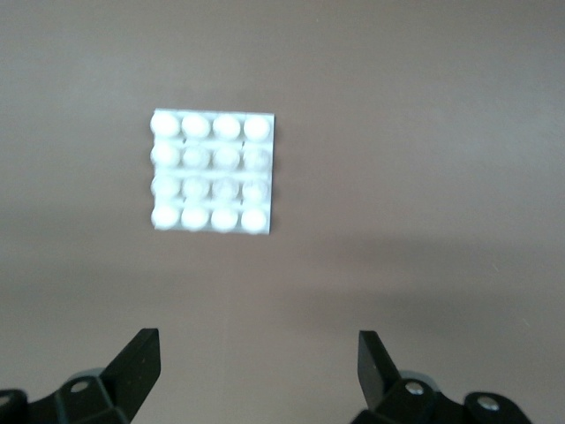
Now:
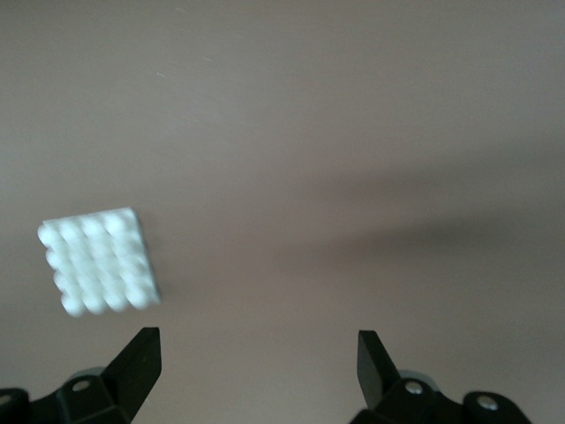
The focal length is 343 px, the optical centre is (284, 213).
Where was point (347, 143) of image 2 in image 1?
[72, 106]
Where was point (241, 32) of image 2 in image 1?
out of view
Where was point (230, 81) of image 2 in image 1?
out of view
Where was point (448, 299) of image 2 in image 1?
[150, 297]
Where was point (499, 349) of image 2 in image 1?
[194, 362]
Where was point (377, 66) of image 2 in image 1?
[114, 36]
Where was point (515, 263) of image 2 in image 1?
[219, 274]
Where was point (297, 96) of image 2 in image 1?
[28, 42]
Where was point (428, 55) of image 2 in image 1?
[165, 40]
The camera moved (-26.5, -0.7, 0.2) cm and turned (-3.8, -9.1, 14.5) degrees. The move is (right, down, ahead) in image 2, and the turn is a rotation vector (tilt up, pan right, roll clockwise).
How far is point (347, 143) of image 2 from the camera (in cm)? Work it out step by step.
Same point in image 1: (72, 106)
Lens distortion: small
Without the rotation = (72, 106) rotated by (3.8, 9.1, -14.5) degrees = (117, 138)
Shift in x = 117 - 347 = -230 px
Pixels from centre = 117 - 284 = -167 px
Depth = (focal length · move right - pixels from centre · move ahead) / shift = (343 · (-26.5) - (-167) · 0.2) / (-230) = (-9089.5 - (-33.4)) / (-230) = -9056.1 / (-230) = 39.4 cm
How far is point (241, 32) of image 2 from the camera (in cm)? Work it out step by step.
Same point in image 1: out of view, so can't triangulate
Estimated depth ≈ 37.6 cm
